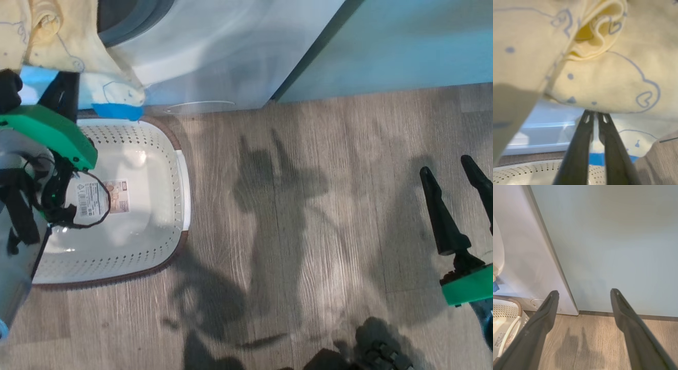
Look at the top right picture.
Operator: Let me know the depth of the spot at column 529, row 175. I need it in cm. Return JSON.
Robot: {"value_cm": 29.7}
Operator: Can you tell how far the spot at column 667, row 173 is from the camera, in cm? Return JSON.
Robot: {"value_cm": 40.2}
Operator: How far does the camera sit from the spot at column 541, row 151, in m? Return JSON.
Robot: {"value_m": 0.209}
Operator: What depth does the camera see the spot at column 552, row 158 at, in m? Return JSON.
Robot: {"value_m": 0.216}
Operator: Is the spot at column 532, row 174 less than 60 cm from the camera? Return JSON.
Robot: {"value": true}
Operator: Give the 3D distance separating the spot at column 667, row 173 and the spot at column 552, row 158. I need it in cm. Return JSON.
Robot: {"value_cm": 41.7}
